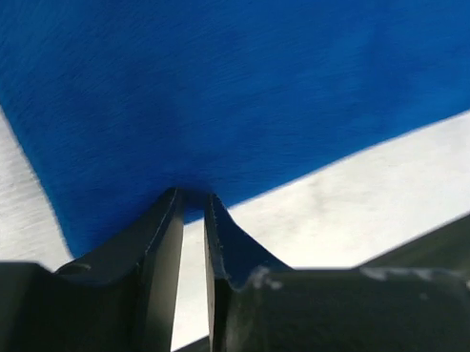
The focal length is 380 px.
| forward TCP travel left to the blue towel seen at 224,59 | 4 cm |
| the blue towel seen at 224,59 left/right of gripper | Right |
